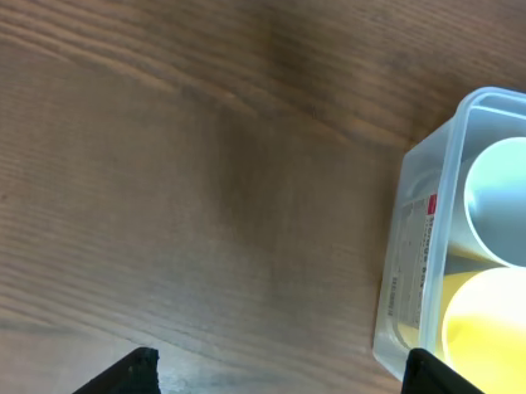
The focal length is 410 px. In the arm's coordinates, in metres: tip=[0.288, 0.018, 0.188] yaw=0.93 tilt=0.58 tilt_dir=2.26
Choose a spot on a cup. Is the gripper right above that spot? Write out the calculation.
Cup: pixel (519, 204)
Spot straight below the gripper: (229, 303)
Offset right in the picture ≈ 0.178 m
Offset up in the picture ≈ 0.066 m
Picture right, in the arm's axes = (cos(yaw), sin(yaw)) = (cos(0.93), sin(0.93)) = (0.598, 0.802)
Picture up, in the arm's axes = (-sin(yaw), cos(yaw)) = (-0.802, 0.598)
Move = offset right × picture right + offset up × picture up = 0.178 × (0.598, 0.802) + 0.066 × (-0.802, 0.598) = (0.054, 0.182) m
New position = tip + move = (0.288, 0.018) + (0.054, 0.182) = (0.342, 0.200) m
Distance to move = √(0.054² + 0.182²) = 0.190 m
Lined up (within 0.02 m)? 0.190 ≥ 0.02, so no
